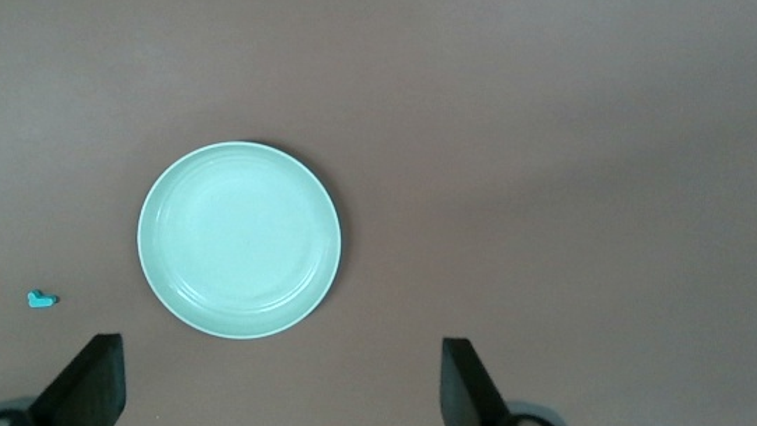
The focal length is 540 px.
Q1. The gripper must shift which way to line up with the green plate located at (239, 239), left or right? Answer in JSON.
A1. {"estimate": "left"}

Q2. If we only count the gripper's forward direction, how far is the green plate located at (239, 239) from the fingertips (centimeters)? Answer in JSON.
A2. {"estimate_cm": 37.9}

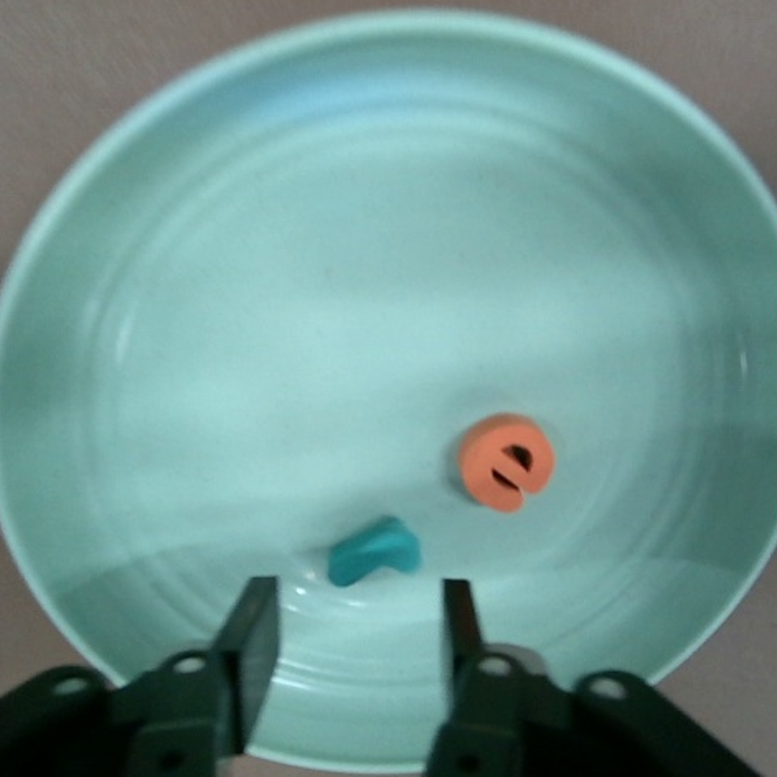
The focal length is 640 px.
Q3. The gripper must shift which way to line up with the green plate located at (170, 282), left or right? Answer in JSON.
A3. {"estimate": "left"}

